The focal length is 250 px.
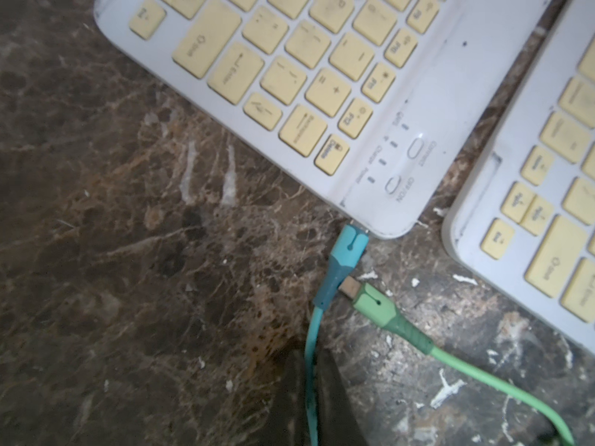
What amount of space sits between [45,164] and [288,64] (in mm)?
103

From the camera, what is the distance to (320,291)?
98mm

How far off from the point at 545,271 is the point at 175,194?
0.492 feet

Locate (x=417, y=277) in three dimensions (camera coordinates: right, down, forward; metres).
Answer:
(0.049, 0.021, 0.100)

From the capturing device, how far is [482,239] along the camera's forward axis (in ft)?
0.32

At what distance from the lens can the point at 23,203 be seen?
0.10 m

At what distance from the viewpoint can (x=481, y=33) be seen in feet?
0.33

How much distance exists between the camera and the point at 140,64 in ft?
0.34

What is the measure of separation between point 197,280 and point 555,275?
14.2 cm

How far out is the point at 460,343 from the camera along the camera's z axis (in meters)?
0.10

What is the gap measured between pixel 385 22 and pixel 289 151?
0.06 meters

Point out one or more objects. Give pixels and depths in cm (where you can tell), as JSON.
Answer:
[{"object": "loose green plug", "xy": [374, 305], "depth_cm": 9.1}, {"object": "blue cable", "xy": [312, 328]}, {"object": "blue plug", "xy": [353, 247], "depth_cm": 9.3}]

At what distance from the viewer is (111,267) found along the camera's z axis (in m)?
0.10

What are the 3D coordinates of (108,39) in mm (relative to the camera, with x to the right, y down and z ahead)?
(-76, -69, 104)

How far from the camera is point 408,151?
0.319ft
